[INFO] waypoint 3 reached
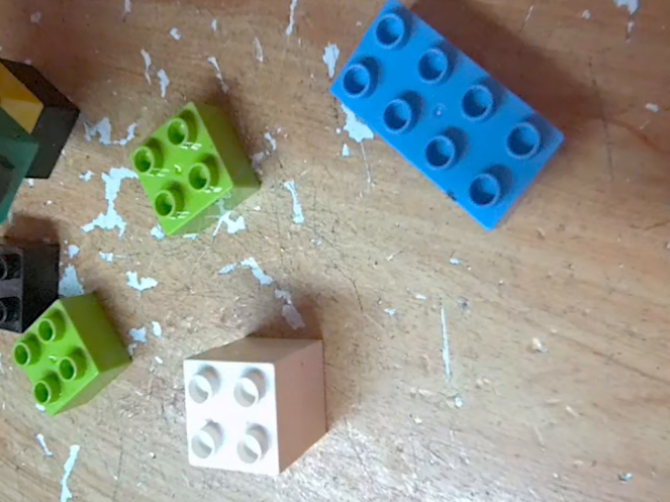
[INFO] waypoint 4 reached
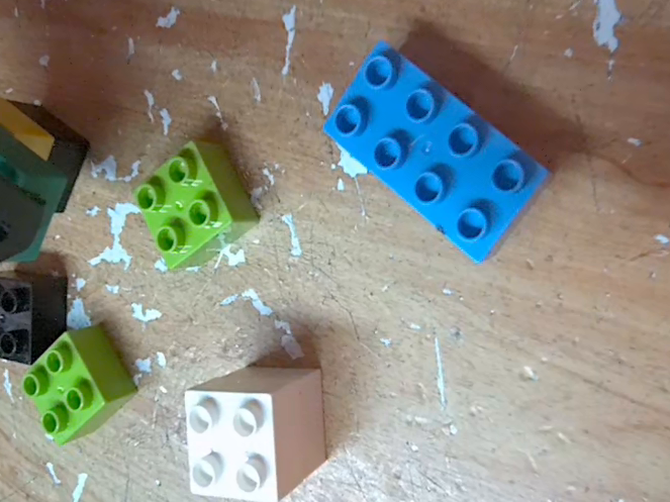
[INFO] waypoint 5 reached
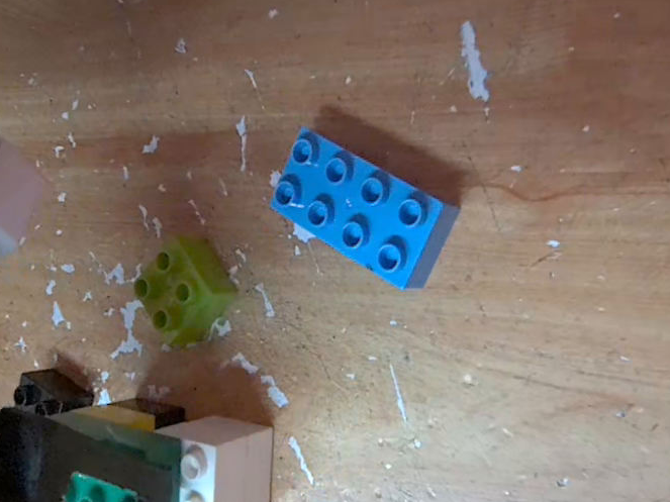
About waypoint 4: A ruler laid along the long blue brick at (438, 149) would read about 6.3 cm.
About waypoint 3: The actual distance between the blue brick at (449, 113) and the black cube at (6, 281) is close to 18.7 cm.
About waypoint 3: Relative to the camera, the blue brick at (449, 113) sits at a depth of 19.3 cm.
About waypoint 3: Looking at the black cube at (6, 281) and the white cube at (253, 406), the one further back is the black cube.
